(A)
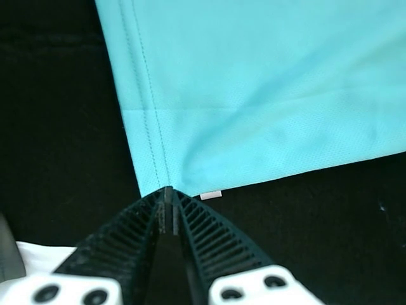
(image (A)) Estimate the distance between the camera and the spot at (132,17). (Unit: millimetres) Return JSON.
{"estimate_mm": 168}
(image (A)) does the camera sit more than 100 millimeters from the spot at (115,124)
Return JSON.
{"estimate": true}
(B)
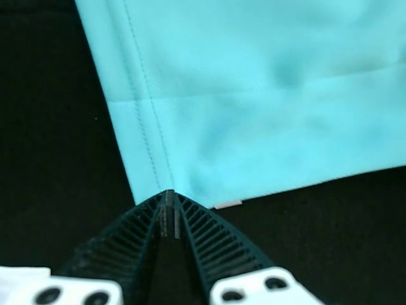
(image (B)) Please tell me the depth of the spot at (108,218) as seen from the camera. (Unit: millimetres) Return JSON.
{"estimate_mm": 168}
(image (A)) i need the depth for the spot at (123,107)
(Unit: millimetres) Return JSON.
{"estimate_mm": 175}
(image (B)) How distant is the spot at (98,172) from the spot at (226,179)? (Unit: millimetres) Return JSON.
{"estimate_mm": 73}
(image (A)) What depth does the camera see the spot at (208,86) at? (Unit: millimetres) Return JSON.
{"estimate_mm": 176}
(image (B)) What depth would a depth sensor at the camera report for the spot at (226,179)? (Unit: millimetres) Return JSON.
{"estimate_mm": 162}
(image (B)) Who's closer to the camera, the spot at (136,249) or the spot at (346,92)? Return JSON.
{"estimate": "spot at (136,249)"}
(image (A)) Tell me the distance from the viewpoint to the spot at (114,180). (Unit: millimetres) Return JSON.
{"estimate_mm": 197}
